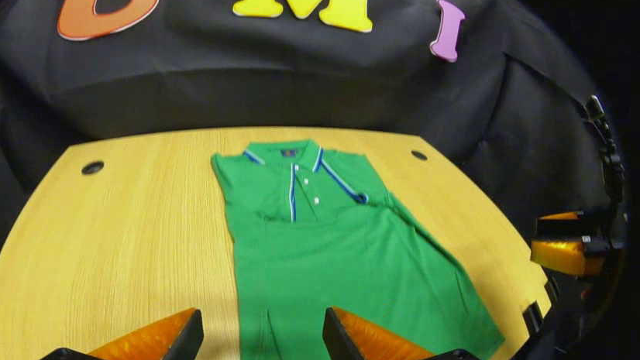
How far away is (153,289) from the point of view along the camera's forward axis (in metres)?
0.196

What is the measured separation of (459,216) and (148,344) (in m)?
0.519

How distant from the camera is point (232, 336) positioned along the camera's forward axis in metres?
0.180

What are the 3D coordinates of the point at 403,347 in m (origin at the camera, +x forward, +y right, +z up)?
(0.087, 0.045, -0.085)

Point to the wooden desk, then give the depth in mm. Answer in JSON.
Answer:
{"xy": [124, 243], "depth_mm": 233}

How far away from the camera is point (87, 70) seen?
1.048 feet

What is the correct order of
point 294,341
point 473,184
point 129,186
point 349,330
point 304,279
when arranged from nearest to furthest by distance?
point 349,330 < point 294,341 < point 304,279 < point 129,186 < point 473,184

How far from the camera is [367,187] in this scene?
0.443 metres

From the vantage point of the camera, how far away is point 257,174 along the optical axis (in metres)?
0.404

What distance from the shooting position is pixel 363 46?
0.557m

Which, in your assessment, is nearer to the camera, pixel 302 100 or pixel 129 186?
pixel 129 186

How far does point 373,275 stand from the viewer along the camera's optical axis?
27.9 centimetres

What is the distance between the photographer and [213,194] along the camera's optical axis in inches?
13.83

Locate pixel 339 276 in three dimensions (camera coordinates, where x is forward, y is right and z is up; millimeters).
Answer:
(269, 27, -125)

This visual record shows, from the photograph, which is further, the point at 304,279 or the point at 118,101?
the point at 118,101

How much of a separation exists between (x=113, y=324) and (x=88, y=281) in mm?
75

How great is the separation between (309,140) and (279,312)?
15.75 inches

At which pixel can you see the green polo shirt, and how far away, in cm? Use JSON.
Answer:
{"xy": [341, 274], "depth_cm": 27.2}

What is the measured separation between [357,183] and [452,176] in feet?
1.070
